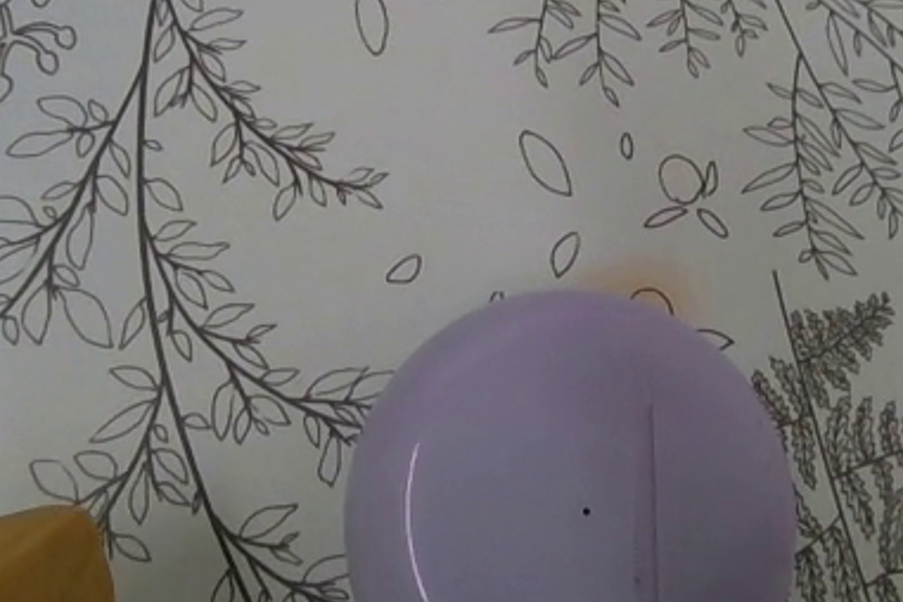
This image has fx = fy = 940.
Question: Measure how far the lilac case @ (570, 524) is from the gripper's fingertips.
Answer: roughly 0.2 in

